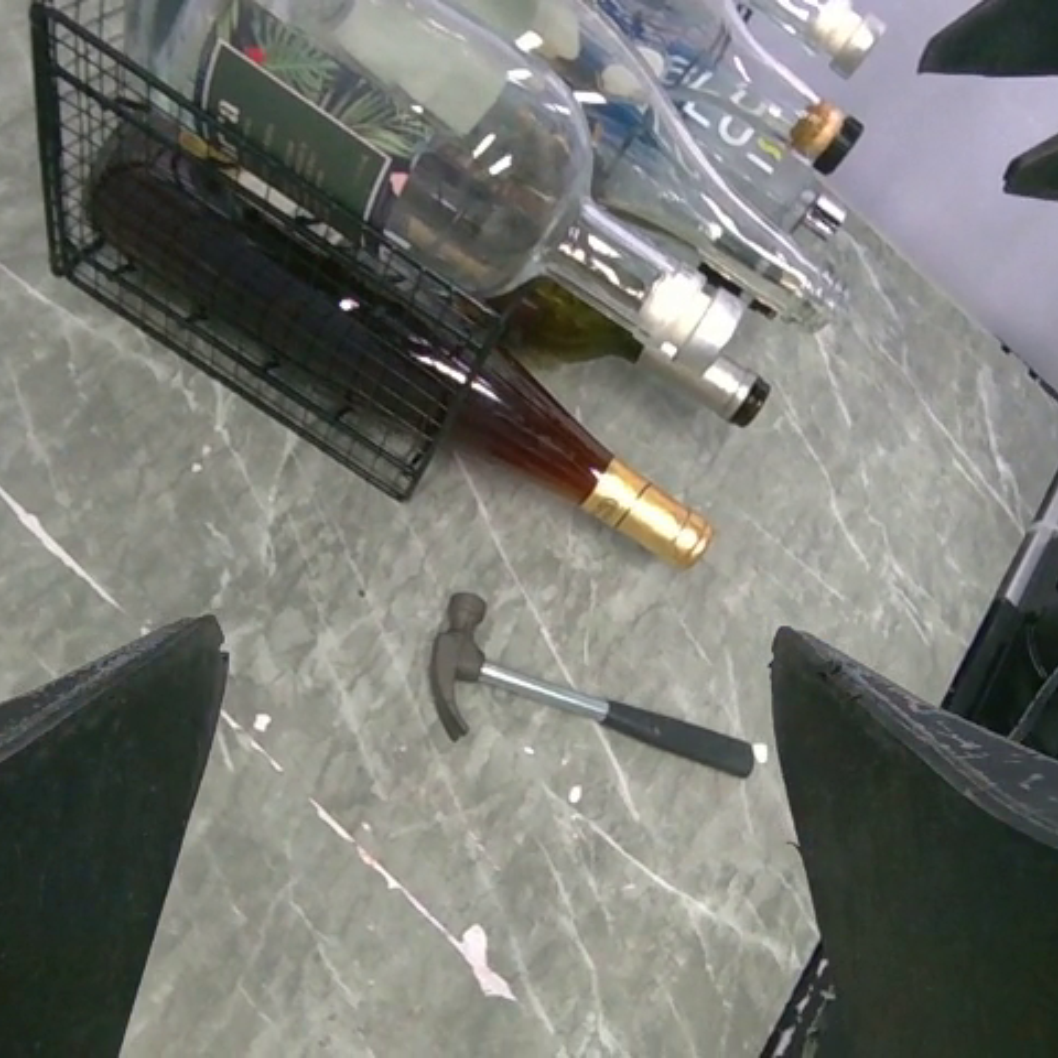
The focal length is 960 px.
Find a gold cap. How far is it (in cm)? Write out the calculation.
Location: (629, 501)
Opposite edges: (598, 483), (703, 553)
Size in the image = sqrt((703 - 598)^2 + (553 - 483)^2) = 126 px
Physical size ≈ 6.1 cm
Depth = focal length * physical size / size in the image = 960 * 6.1 / 126 = 46.5 cm
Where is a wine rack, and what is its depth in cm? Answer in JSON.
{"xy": [362, 408], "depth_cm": 44.6}
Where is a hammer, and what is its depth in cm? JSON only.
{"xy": [461, 666], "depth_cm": 42.4}
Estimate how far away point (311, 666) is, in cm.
41.4
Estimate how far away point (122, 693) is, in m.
0.11
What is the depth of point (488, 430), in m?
0.44
